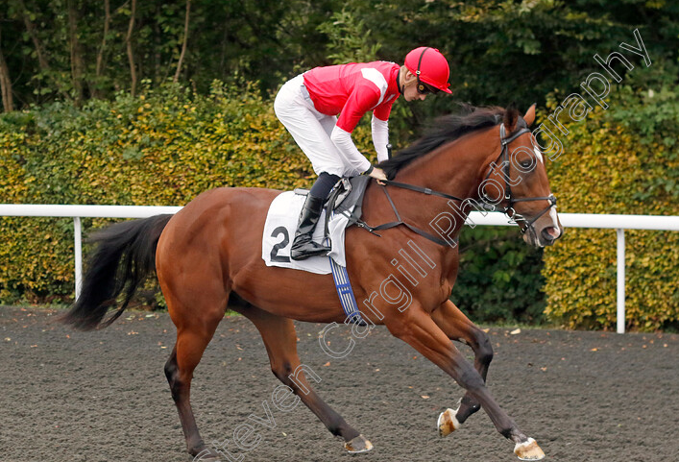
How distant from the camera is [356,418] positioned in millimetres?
9945

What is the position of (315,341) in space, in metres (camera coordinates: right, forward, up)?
(-0.20, 14.06, -0.91)

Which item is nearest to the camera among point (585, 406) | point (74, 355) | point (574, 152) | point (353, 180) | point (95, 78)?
point (353, 180)

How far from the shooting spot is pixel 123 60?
25.3 metres

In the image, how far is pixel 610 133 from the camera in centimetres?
1503

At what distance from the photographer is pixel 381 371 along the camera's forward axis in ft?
40.0

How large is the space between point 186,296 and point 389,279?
1.35m

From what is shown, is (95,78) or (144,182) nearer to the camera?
(144,182)

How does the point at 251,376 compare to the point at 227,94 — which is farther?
the point at 227,94

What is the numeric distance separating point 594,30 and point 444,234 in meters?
9.32

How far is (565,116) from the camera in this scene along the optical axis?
51.1ft

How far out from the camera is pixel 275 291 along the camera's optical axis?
28.9 ft

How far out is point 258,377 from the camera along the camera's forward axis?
38.5 ft

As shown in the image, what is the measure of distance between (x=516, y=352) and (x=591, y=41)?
5273 mm

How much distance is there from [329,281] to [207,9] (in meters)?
16.9

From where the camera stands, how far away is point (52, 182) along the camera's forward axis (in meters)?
17.6

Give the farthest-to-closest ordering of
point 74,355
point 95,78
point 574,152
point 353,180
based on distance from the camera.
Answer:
1. point 95,78
2. point 574,152
3. point 74,355
4. point 353,180

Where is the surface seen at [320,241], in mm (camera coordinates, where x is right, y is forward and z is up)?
(-95, 8523, -52)

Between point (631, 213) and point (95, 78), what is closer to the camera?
point (631, 213)

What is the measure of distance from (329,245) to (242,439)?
1.35 meters

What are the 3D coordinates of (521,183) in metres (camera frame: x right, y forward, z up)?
(0.84, 7.90, 0.22)

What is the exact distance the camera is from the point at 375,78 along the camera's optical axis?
8241mm

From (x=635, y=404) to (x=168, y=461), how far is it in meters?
3.25
